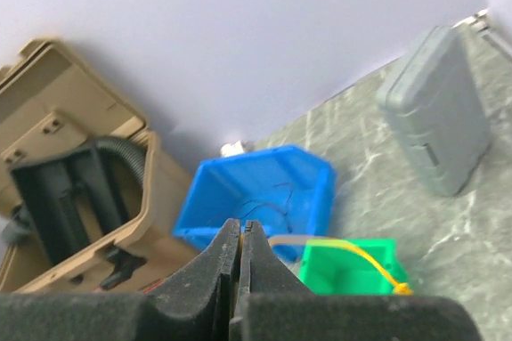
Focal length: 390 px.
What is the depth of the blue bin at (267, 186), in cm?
66.6
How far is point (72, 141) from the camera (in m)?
0.79
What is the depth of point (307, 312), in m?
0.03
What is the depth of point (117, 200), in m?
0.73
